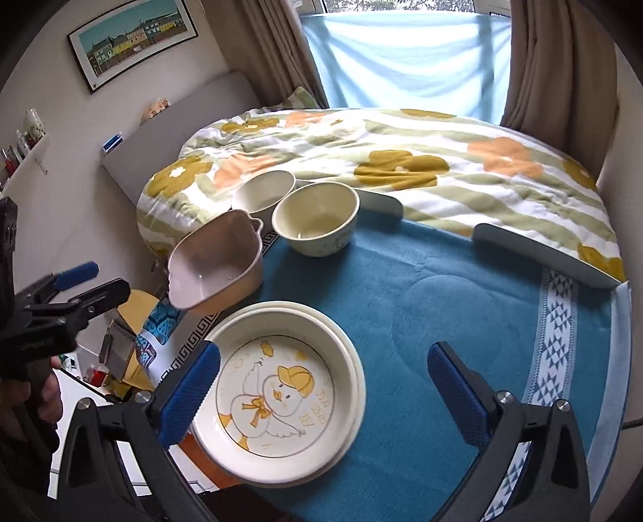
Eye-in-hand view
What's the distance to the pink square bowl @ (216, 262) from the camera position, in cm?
37.9 cm
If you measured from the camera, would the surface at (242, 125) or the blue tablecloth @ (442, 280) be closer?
the blue tablecloth @ (442, 280)
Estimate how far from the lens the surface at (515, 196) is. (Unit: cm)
52.8 cm
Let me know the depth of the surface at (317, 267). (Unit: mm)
331 mm
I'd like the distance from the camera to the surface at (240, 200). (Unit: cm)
40.2 cm
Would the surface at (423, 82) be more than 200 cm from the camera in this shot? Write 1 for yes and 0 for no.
0
